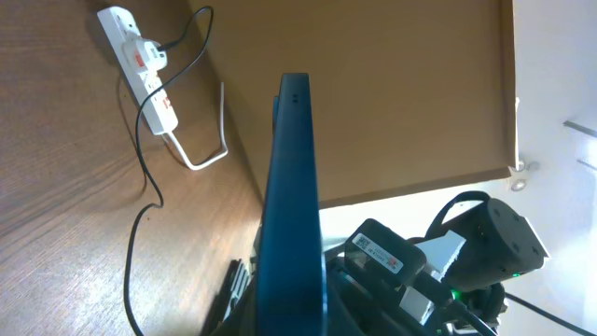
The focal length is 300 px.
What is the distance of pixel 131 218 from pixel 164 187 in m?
0.101

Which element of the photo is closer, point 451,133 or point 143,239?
point 143,239

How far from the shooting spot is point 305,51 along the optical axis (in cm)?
82.6

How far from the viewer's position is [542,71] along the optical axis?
2129 millimetres

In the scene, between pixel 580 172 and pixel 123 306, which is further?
pixel 580 172

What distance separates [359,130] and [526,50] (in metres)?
1.988

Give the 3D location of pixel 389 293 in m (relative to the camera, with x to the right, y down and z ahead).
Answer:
(0.062, 0.086, 0.208)

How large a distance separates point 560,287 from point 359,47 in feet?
10.479

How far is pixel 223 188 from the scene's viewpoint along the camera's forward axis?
75.6 centimetres

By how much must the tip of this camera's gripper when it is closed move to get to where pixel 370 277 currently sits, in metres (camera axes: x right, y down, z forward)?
(0.047, 0.037, 0.100)

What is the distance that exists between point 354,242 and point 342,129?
73.7cm

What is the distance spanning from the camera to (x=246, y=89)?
884mm

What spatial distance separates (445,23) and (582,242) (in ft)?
9.310

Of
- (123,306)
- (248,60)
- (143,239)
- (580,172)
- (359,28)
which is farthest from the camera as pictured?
(580,172)

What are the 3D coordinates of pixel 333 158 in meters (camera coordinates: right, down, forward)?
(0.106, -0.032, 0.938)

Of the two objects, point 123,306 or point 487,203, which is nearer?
point 487,203

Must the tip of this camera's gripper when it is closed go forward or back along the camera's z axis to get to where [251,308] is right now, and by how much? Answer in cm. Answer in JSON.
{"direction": "back", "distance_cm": 2.1}

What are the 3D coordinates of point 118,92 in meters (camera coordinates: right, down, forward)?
(-0.280, -0.118, 0.467)

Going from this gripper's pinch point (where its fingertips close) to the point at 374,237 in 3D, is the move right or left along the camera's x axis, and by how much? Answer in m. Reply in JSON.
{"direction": "right", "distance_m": 0.047}

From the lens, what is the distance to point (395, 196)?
37.67 inches

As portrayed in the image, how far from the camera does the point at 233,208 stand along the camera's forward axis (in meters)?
0.784

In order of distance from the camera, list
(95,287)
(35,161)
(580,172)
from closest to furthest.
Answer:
(35,161) → (95,287) → (580,172)

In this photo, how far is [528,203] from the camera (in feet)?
8.092

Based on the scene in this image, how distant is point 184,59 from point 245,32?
0.208m

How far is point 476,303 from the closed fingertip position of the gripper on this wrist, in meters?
0.260

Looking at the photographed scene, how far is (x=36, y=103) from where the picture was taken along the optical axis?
335 mm

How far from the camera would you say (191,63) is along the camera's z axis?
2.368 feet
